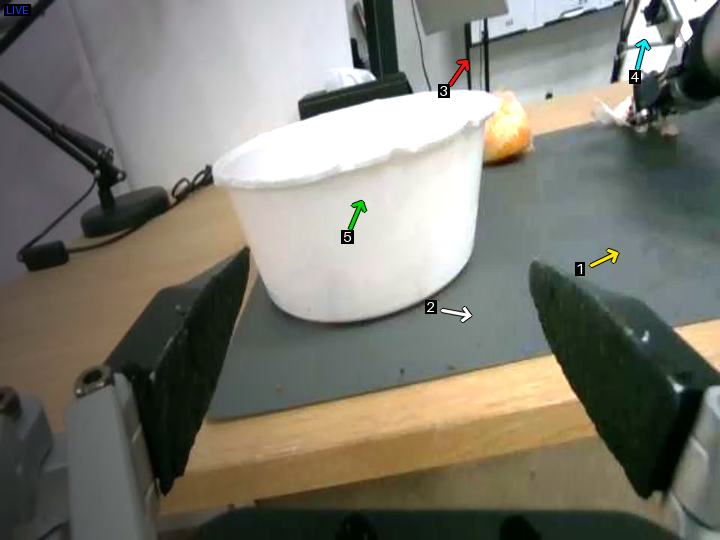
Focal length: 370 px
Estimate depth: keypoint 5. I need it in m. 0.217 metres
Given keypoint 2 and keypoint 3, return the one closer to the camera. keypoint 2
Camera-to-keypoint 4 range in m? 2.115 metres
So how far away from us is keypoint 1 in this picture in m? 0.267 metres
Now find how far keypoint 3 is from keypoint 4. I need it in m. 1.039 metres
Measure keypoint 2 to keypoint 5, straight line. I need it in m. 0.094 metres
